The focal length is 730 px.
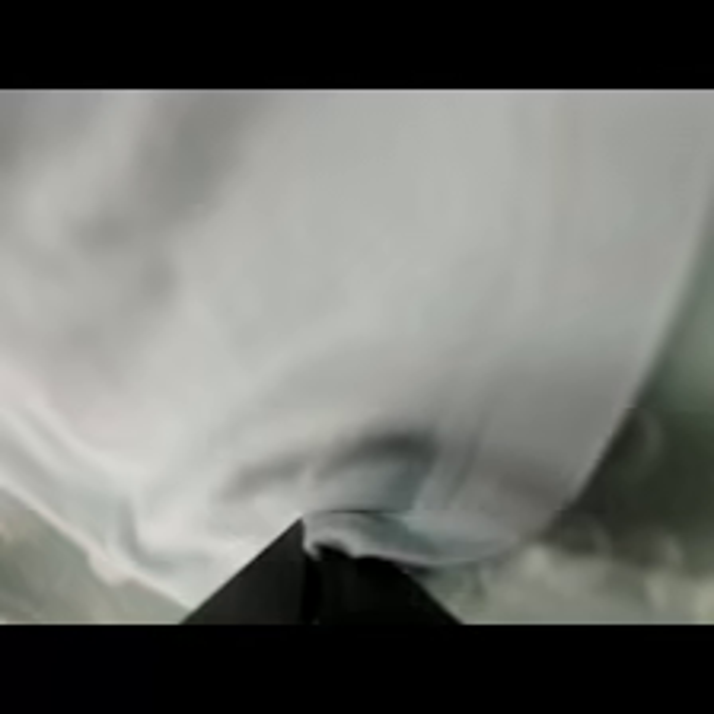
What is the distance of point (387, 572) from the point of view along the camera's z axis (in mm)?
155

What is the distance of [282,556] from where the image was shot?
164mm
